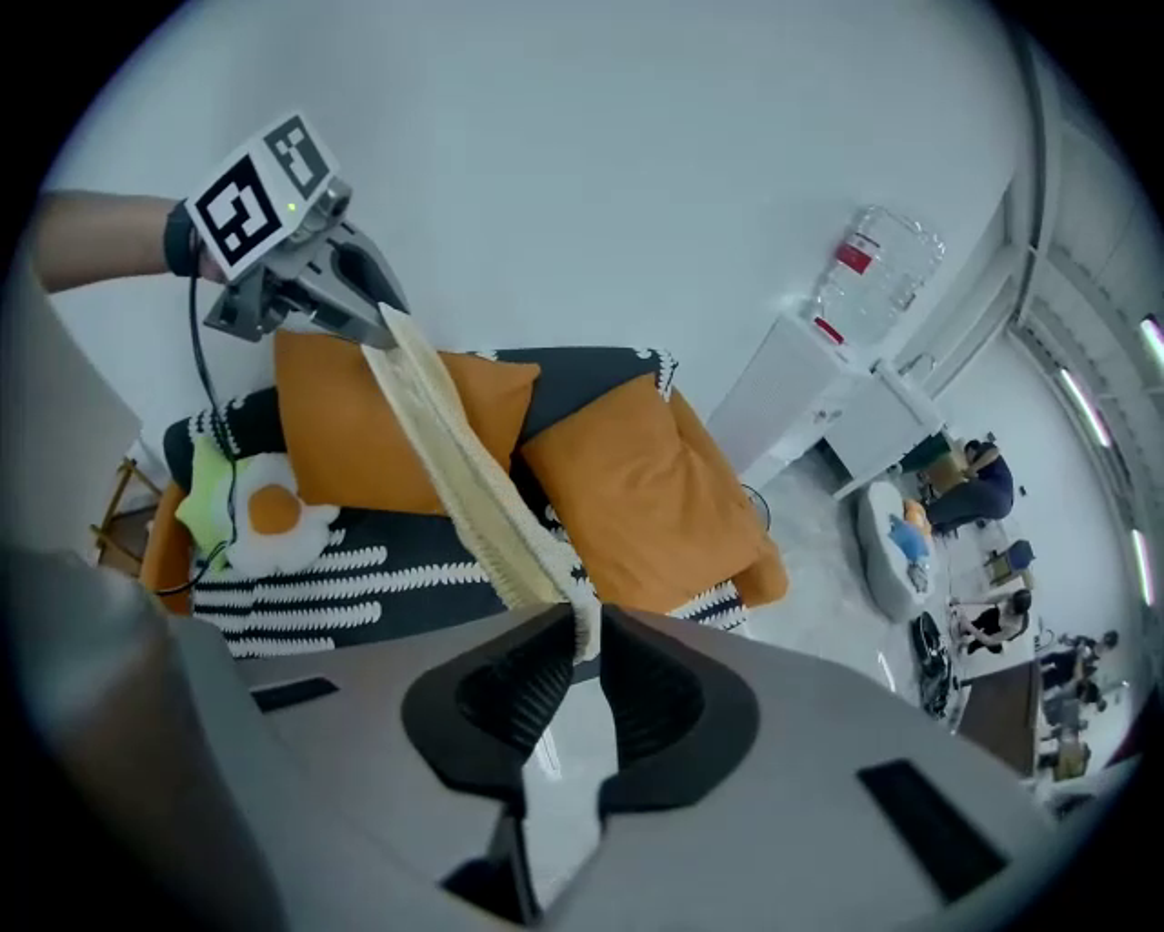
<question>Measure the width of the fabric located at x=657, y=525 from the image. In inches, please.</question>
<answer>approximately 15in</answer>
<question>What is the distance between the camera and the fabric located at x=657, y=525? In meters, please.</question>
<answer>approximately 0.56m</answer>
